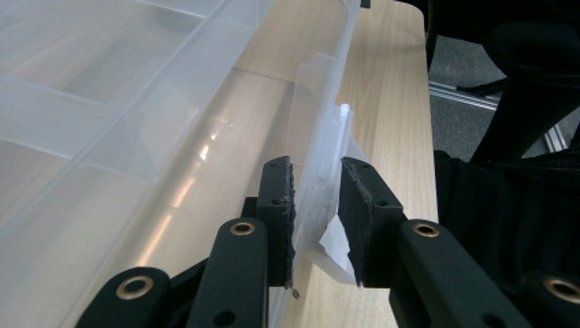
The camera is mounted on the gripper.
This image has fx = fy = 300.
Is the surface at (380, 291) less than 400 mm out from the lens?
yes
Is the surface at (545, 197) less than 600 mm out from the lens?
yes
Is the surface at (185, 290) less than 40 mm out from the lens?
no
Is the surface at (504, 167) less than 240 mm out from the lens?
no
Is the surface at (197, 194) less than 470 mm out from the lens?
yes
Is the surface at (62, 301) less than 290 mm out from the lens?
yes
